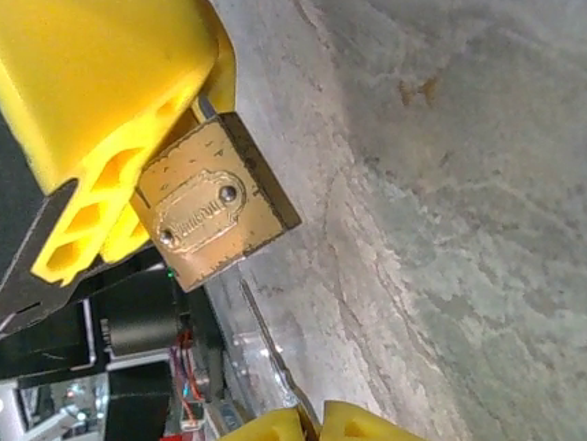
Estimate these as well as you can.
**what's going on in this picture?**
a yellow robot gripper is holding a worn brass-colored padlock over a grey stone-look surface, while another yellow gripper at the bottom edge holds a thin metal piece pointed at the lock.

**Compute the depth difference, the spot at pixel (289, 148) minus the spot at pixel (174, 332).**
roughly -240 millimetres

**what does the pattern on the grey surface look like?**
it has a mottled, stone-like look with uneven veins running through it.

